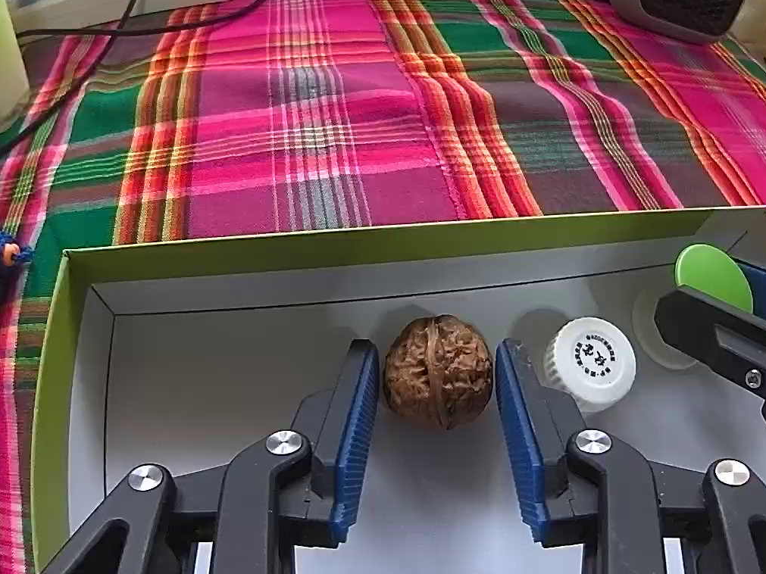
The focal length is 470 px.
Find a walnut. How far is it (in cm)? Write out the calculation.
Pixel: (437, 381)
Endpoints: (382, 372), (492, 372)
Size in pixels = 492 - 382 = 110 px
Real size: about 2.7 cm
Distance = focal length * real size / size in pixels = 470 * 2.7 / 110 = 11.5 cm
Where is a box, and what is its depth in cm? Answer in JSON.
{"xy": [224, 254], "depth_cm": 11.0}
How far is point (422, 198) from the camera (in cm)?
17.0
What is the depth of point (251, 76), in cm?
19.5
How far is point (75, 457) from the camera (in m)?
0.080
